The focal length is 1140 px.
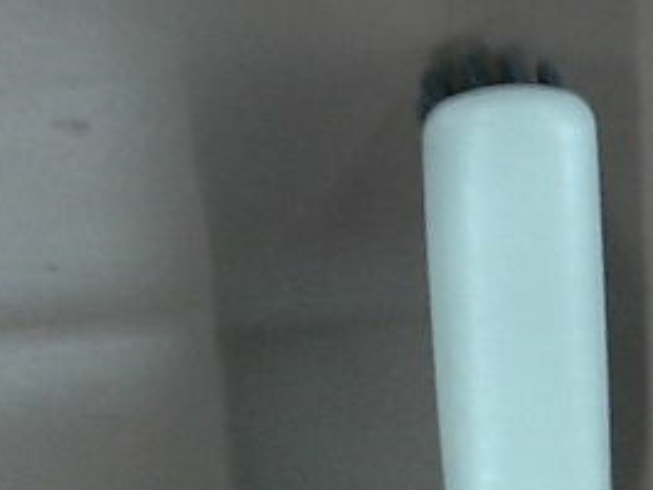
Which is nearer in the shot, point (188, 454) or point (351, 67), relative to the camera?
point (351, 67)

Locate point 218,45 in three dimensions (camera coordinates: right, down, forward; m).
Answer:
(-0.029, -0.053, 0.305)

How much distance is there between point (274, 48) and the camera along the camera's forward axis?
0.30 meters

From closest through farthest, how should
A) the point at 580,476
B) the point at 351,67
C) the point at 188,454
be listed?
the point at 580,476, the point at 351,67, the point at 188,454

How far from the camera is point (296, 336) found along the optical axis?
1.052ft

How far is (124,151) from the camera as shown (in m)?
0.31

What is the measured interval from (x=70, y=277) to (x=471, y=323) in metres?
0.12

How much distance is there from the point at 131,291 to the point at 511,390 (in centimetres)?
11.5

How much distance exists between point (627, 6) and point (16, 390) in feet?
0.65

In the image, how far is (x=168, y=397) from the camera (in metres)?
0.33

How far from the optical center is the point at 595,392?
26.3 centimetres

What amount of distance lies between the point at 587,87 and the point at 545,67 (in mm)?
13

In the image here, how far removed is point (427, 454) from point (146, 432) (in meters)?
0.08

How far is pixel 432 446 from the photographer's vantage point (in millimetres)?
325

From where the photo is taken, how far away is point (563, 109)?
0.806 feet

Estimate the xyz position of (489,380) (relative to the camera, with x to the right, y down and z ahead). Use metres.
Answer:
(0.037, 0.031, 0.261)

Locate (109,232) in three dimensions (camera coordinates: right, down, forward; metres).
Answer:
(-0.060, -0.003, 0.317)

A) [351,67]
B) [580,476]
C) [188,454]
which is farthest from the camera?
[188,454]

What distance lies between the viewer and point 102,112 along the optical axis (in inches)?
12.22

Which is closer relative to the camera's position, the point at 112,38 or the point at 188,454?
the point at 112,38

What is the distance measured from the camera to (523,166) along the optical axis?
24.8 cm
